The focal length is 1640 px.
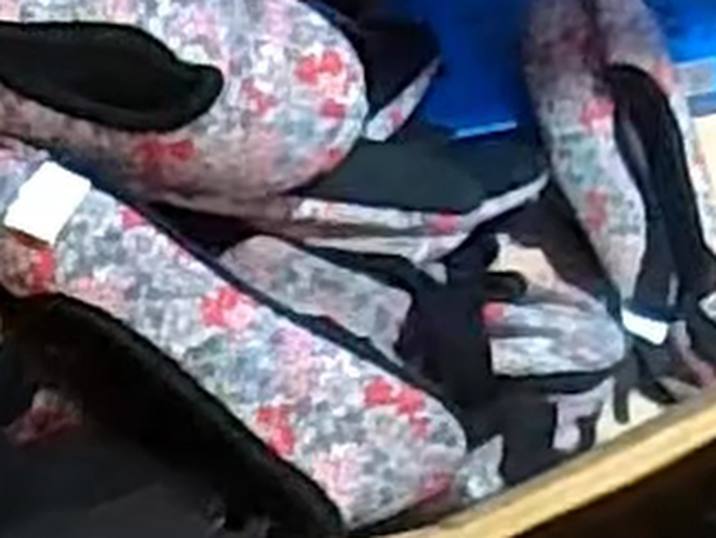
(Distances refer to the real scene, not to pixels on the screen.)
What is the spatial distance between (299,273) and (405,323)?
0.176 feet

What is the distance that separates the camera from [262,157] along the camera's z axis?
687mm

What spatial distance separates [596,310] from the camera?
31.45 inches

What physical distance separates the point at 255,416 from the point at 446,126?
37.3cm

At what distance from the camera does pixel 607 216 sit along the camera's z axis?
93.5 centimetres

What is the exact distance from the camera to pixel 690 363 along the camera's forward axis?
2.928ft

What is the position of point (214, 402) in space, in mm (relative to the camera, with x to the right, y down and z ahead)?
(-56, 52, 639)

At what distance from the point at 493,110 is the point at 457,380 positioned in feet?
0.943

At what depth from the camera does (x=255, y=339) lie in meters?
0.643

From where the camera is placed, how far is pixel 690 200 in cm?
93.4

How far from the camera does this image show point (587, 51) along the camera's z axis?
0.967 meters

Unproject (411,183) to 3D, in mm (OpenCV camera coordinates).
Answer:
(25, -40, 772)

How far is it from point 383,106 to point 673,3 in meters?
0.239

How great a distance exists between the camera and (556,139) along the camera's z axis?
95.7cm

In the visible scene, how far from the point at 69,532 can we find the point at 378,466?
24.2cm

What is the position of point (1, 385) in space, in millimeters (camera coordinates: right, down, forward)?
(-146, 48, 673)

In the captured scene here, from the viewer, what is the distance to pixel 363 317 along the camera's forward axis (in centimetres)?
75.1

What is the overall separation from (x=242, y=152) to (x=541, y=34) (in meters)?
0.342
